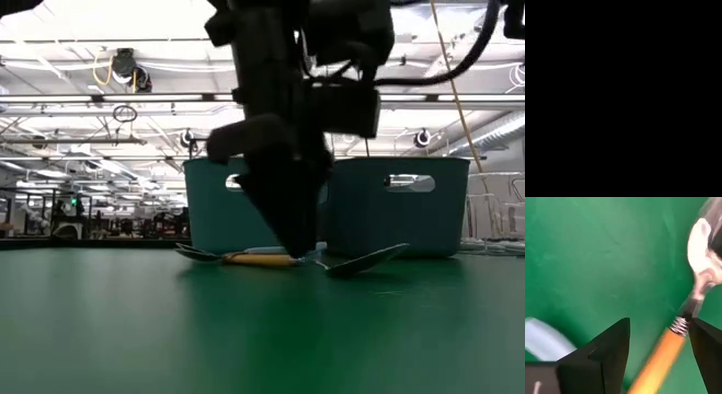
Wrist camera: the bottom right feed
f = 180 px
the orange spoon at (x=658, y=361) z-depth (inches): 4.5
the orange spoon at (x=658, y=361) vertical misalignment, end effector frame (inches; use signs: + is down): 0.9
